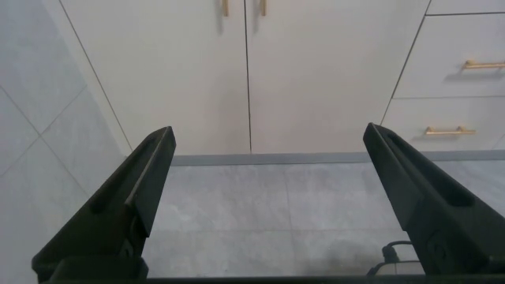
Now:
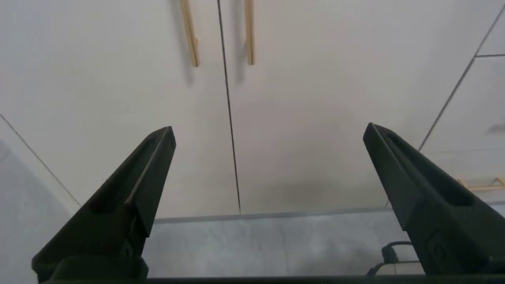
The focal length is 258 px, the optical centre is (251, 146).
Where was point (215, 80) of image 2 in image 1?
[238, 29]
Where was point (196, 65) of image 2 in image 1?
[226, 14]
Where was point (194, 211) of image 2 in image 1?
[215, 147]
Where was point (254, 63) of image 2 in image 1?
[266, 14]
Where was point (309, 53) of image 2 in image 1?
[303, 9]
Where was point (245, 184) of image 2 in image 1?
[256, 123]
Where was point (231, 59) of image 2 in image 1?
[250, 13]
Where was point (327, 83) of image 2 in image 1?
[316, 33]
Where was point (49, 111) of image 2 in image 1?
[121, 51]
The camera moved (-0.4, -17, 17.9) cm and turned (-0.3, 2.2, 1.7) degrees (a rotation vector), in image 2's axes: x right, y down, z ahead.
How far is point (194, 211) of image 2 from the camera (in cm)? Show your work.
Match in image 1: (215, 147)
Lens distortion: small
With the camera's turn undone = (215, 147) rotated by (0.3, -2.2, -1.7) degrees = (205, 147)
Parallax in y = 147 - 211 = -64 px
Pixels from centre = 147 - 146 = 1 px
Depth = (focal length * move down - pixels from centre * move ahead) / parallax = (258 * (-17) - 1 * 17.9) / (-64) = (-4386 - 17.9) / (-64) = -4403.9 / (-64) = 68.8 cm
